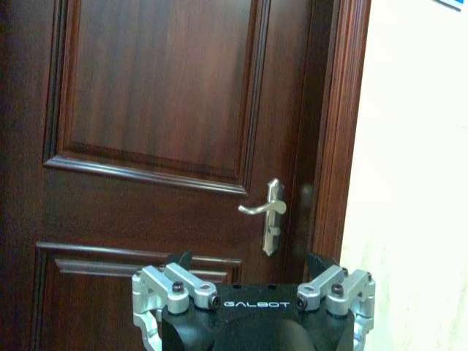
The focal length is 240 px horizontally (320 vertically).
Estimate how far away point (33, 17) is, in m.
0.464
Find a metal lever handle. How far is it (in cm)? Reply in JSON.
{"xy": [276, 205], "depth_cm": 55.2}
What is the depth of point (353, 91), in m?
0.505
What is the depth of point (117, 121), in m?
0.510
